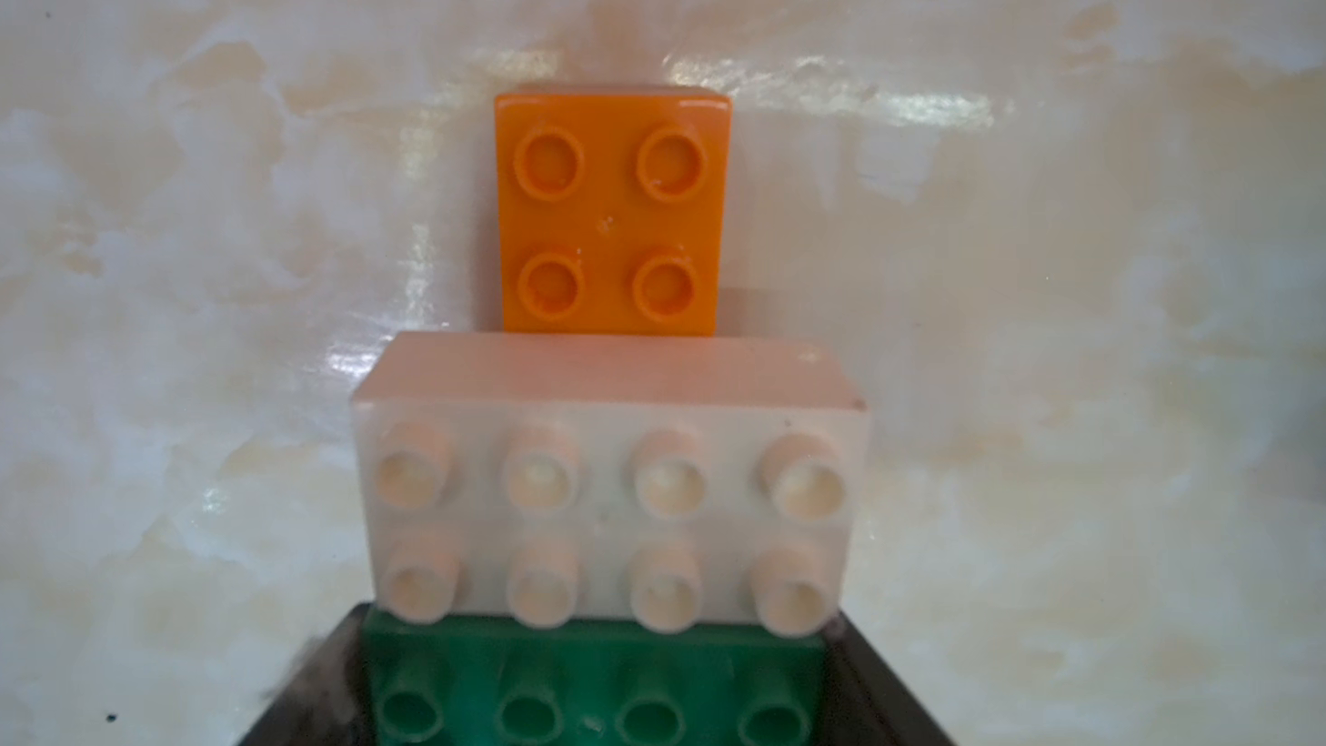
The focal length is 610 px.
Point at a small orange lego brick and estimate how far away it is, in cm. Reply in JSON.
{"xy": [607, 163], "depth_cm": 7.3}
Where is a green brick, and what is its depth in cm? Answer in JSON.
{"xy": [607, 712], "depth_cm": 7.5}
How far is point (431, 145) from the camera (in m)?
0.10
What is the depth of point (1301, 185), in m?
0.10
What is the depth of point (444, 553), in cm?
7.1
